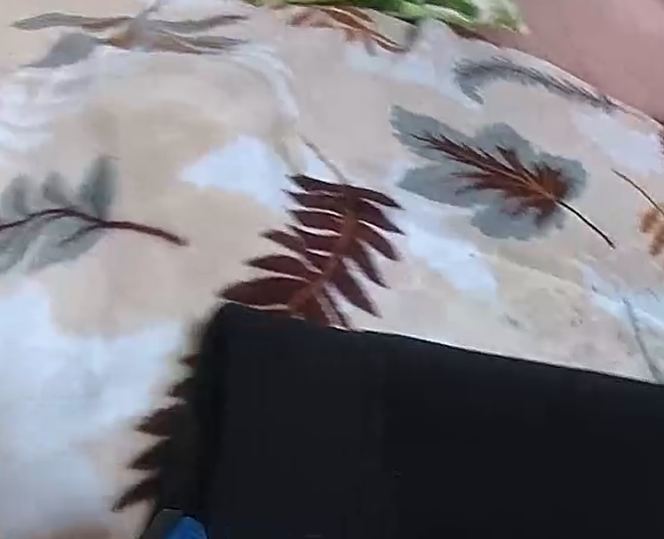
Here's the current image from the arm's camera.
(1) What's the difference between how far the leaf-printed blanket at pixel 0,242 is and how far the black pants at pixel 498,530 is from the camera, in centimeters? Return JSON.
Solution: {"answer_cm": 5}
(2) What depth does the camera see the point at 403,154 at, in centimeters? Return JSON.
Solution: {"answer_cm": 35}
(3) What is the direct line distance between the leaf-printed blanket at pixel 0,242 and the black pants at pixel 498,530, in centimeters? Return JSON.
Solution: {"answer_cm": 20}
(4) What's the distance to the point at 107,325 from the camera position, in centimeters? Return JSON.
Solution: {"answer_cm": 19}
